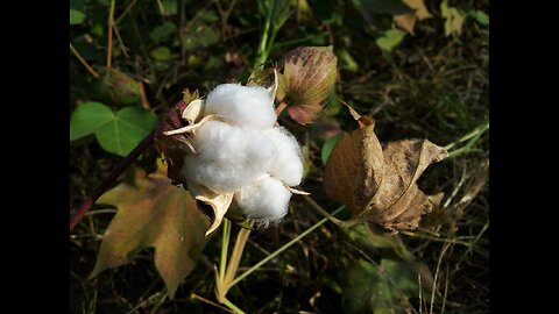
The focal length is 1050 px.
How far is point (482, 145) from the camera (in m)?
0.953
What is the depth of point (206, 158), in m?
0.560
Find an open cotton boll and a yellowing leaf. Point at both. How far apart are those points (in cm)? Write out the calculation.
Open cotton boll: pixel (227, 157), depth ~ 55.6 cm
Yellowing leaf: pixel (153, 227), depth ~ 74.1 cm
Gap across the image ~ 7.9 cm
Depth gap = 74.1 - 55.6 = 18.5 cm
Total distance = sqrt(gap across the image**2 + depth gap**2) = sqrt(7.9**2 + 18.5**2) = 20.1 cm
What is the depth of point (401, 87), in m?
1.030
